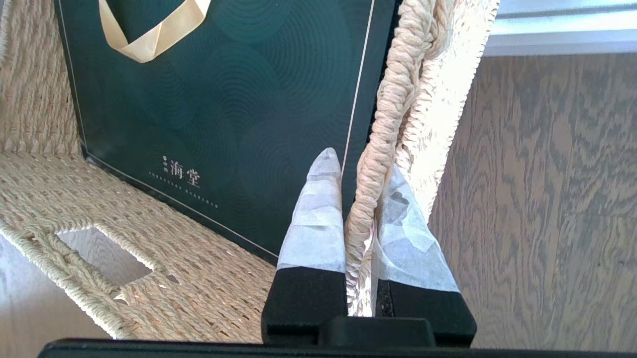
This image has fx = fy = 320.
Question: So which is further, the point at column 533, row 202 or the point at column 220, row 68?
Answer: The point at column 533, row 202

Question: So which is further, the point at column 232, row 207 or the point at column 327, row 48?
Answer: The point at column 232, row 207

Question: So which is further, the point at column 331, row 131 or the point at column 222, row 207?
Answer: The point at column 222, row 207

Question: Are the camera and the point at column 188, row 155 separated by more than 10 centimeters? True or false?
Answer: True

